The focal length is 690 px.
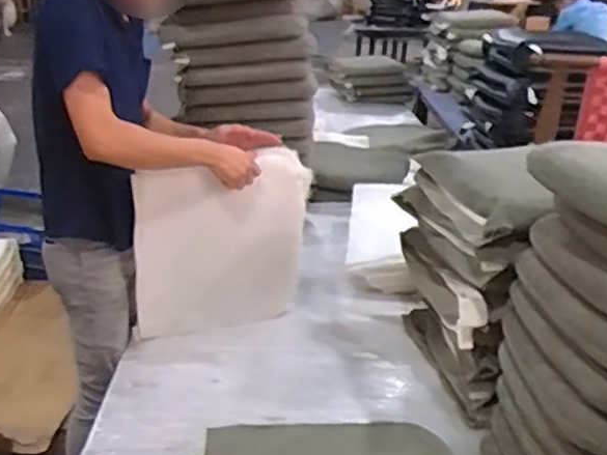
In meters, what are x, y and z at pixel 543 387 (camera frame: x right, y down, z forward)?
(0.359, 0.242, 1.095)

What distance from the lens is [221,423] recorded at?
1.434 m

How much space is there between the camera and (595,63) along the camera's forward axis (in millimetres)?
2254

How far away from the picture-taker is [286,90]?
2.265 metres

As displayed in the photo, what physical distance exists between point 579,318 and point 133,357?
3.345ft

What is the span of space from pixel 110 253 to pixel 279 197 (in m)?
0.432

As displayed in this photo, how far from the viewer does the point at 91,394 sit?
1646 mm

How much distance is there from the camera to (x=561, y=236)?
1.163 meters

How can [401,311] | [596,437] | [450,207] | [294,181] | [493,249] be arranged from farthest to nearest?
[401,311] > [294,181] > [450,207] > [493,249] > [596,437]

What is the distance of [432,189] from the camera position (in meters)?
1.572

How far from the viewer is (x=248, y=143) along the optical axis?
1682 mm

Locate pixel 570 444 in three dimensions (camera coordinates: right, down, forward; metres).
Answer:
(0.367, 0.303, 1.011)

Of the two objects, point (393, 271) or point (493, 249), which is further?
point (393, 271)

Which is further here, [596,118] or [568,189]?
[596,118]

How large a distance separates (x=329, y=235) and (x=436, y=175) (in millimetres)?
1001

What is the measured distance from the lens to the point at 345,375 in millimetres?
1621

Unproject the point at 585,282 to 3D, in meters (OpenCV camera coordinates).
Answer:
(0.405, 0.080, 1.059)

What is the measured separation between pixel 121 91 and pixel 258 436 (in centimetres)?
84.0

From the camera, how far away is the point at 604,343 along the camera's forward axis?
3.273 ft

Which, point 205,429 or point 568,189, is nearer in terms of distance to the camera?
point 568,189

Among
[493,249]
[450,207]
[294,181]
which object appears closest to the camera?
[493,249]

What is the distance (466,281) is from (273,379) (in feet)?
1.615

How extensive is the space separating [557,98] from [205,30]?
118.1 cm
